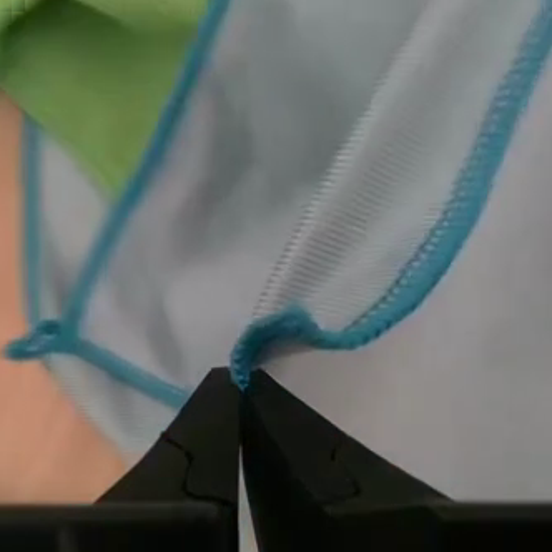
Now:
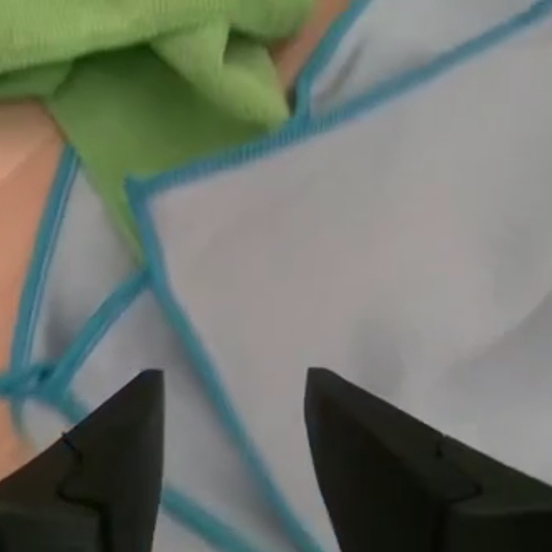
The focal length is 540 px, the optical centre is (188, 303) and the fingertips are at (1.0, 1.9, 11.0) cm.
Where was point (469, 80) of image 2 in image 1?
out of view
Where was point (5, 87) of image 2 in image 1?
out of view
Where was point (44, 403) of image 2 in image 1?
[64, 352]
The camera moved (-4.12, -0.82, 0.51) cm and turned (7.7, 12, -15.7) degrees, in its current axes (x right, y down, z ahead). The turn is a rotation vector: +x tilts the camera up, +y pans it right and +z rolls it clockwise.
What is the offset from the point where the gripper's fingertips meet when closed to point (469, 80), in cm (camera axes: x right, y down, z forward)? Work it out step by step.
In image 1: out of view, so can't triangulate
Depth by eye: about 22.6 cm
Right of the camera: about 11.9 cm
Down from the camera: about -9.5 cm
Offset = (right, down, depth) - fingertips = (11.9, -9.5, 22.6) - (1.0, 1.9, 11.0) = (10.9, -11.4, 11.6) cm
Between the fingers? no
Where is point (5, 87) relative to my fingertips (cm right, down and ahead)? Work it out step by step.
In image 1: out of view, so can't triangulate
Depth by eye: about 17.6 cm
Right of the camera = (x - centre x) * depth / focal length = (5 - 188) * 17.6 / 540 = -6.0 cm
Down from the camera = (y - centre y) * depth / focal length = (87 - 303) * 17.6 / 540 = -7.0 cm
Offset = (right, down, depth) - fingertips = (-6.0, -7.0, 17.6) - (1.0, 1.9, 11.0) = (-7.0, -8.9, 6.6) cm
Between the fingers? no
